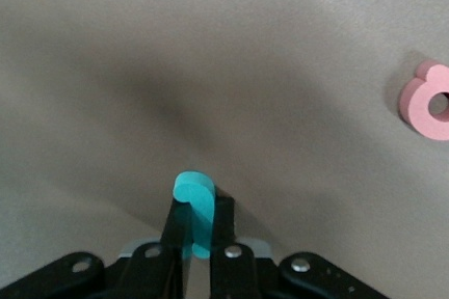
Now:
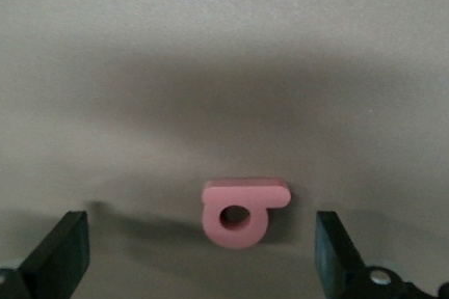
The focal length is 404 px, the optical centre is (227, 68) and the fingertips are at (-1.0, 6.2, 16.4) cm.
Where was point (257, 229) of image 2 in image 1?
out of view
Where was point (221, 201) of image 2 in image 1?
[443, 84]
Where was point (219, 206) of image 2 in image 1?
[438, 88]
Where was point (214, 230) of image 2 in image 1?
[418, 109]
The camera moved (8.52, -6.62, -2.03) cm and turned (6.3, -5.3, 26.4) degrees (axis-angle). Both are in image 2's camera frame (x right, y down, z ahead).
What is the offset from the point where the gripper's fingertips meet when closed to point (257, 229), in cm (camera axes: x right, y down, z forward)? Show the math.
In image 1: out of view, so can't triangulate
Depth: about 15.1 cm
Right of the camera = (x - centre x) * depth / focal length = (257 - 227) * 15.1 / 404 = 1.1 cm
Down from the camera = (y - centre y) * depth / focal length = (229 - 68) * 15.1 / 404 = 6.0 cm
Offset = (right, down, depth) - fingertips = (1.1, 6.0, 15.1) - (-1.0, 6.2, 16.4) = (2.1, -0.2, -1.3) cm
Between the fingers? maybe
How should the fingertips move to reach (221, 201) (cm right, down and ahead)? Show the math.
In image 1: (443, 84)
Lens distortion: small
With the camera's turn undone = (443, 84) rotated by (-6.3, 5.3, -26.4) degrees = (485, 17)
Parallax in x = 485 - 221 = 264 px
Pixels from centre = 485 - 227 = 258 px
Depth = (focal length * move right - pixels from centre * move ahead) / parallax = (404 * 8.52 - 258 * (-2.03)) / 264 = (3442.08 - (-523.74)) / 264 = 3965.82 / 264 = 15.0 cm
Right of the camera = (x - centre x) * depth / focal length = (221 - 227) * 15.0 / 404 = -0.2 cm
Down from the camera = (y - centre y) * depth / focal length = (201 - 68) * 15.0 / 404 = 4.9 cm
Offset = (right, down, depth) - fingertips = (-0.2, 4.9, 15.0) - (-1.0, 6.2, 16.4) = (0.8, -1.3, -1.4) cm
Between the fingers? maybe
